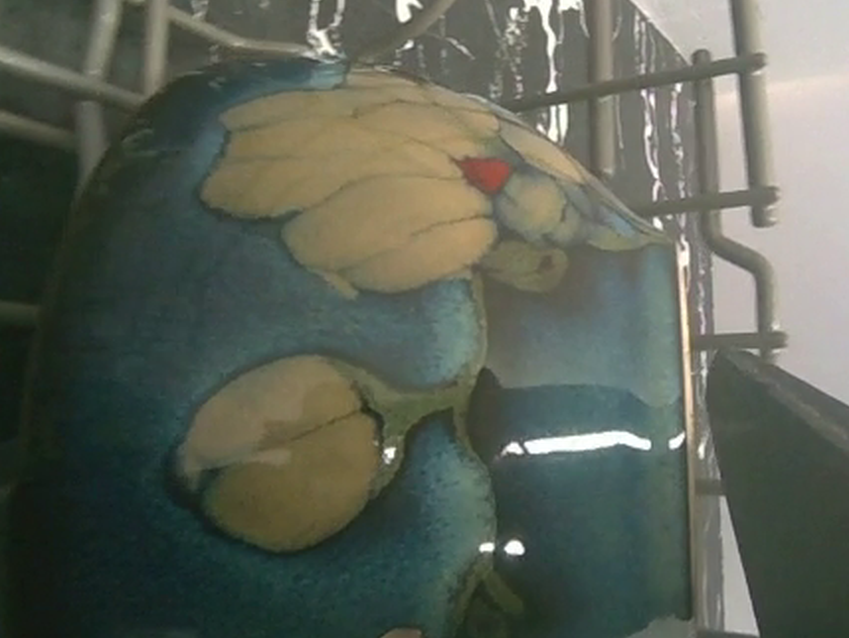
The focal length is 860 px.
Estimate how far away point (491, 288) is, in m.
0.091
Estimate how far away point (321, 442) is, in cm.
8.2
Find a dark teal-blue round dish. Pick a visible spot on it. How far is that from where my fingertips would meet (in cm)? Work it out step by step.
Where the fingertips would meet: at (467, 364), depth ≈ 14.9 cm
Dark teal-blue round dish: at (351, 494), depth ≈ 8.2 cm
Ahead = object depth - fingertip depth = 8.2 - 14.9 = -6.7 cm
Right of the fingertips ≈ -1.0 cm
Down from the fingertips ≈ 0.4 cm
Distance = √(ahead² + right² + down²) = √((-6.7)² + (-1.0)² + 0.4²) = 6.8 cm
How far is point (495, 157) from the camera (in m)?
0.100
